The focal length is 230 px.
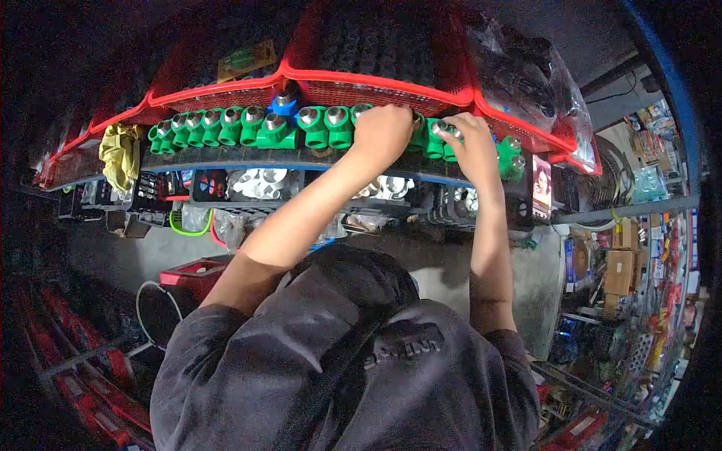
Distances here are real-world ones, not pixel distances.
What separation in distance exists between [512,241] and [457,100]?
862 millimetres

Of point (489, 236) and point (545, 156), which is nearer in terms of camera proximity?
point (489, 236)

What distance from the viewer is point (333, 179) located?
0.265 meters

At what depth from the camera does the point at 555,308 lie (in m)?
1.466

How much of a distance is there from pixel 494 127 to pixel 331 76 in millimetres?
311

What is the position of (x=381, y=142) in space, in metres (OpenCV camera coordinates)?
(0.023, -0.105, 0.255)

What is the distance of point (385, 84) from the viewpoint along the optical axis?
0.811ft

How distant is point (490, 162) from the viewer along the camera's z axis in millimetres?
273

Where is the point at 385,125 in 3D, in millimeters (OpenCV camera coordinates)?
(28, -127, 252)

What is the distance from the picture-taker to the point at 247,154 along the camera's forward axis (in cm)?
34.4

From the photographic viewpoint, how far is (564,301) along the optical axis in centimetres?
146.6

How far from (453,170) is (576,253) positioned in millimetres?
2024

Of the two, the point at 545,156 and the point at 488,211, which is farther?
the point at 545,156

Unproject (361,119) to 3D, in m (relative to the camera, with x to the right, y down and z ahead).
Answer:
(0.000, -0.140, 0.260)

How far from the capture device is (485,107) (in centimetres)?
26.8

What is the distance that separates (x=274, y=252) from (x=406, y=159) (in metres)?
0.253

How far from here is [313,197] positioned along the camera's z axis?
0.268m

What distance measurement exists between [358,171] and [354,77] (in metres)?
0.124

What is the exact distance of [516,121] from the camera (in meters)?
0.269

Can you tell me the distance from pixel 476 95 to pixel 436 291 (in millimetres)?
1241
